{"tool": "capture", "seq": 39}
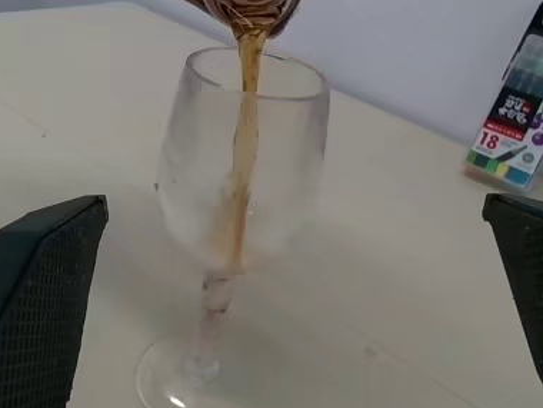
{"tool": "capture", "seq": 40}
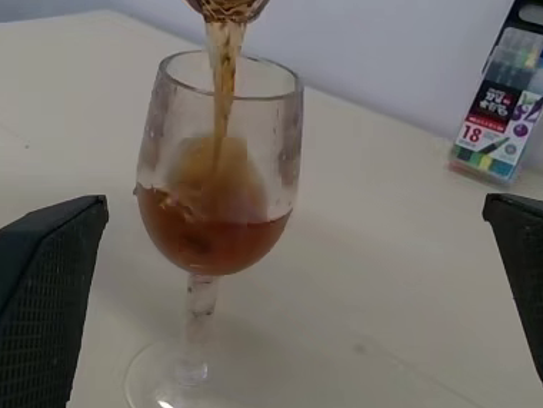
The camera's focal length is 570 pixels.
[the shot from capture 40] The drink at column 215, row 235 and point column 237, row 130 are 4 centimetres apart.
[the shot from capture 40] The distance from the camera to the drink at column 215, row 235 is 22 centimetres.
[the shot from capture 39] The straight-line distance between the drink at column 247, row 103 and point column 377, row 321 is 22 centimetres.
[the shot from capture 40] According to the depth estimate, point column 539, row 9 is 57 centimetres from the camera.
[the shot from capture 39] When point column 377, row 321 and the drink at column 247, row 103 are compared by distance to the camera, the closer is the drink at column 247, row 103.
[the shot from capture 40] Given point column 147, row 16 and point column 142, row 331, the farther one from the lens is point column 147, row 16.
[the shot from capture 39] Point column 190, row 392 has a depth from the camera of 29 centimetres.
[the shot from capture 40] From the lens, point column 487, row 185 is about 58 centimetres away.
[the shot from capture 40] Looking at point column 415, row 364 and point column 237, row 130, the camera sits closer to point column 237, row 130.
